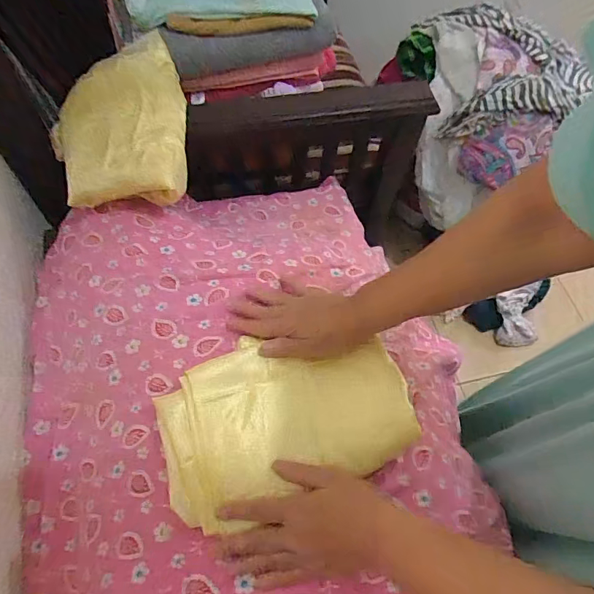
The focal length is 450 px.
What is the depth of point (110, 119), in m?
0.615
